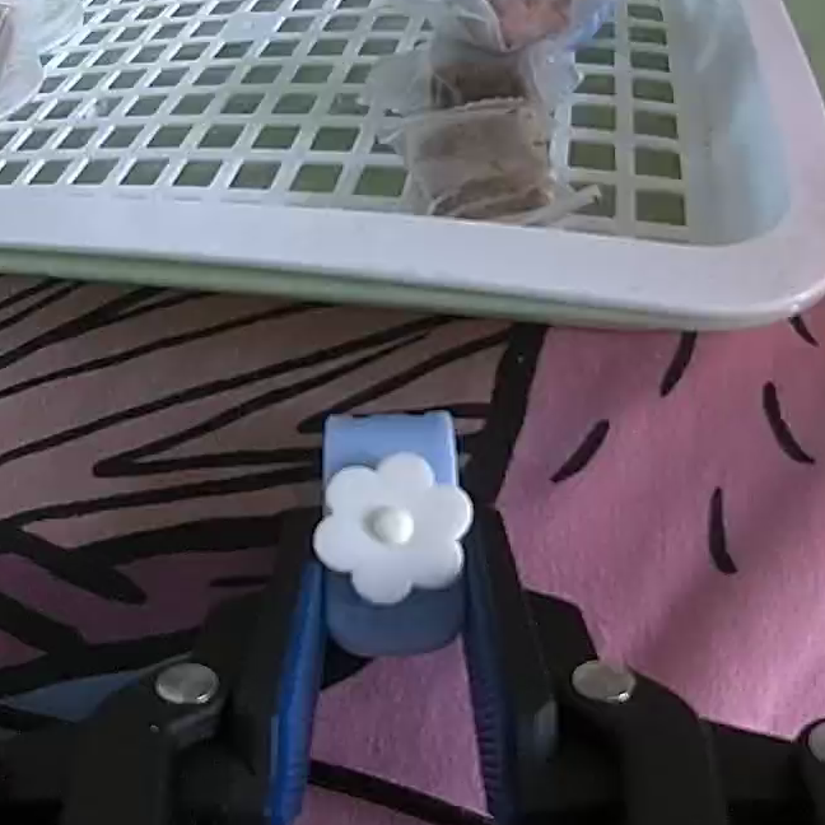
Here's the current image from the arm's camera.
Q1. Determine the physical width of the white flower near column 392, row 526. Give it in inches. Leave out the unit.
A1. 0.8

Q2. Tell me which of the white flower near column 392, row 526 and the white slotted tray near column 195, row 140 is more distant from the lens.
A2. white slotted tray

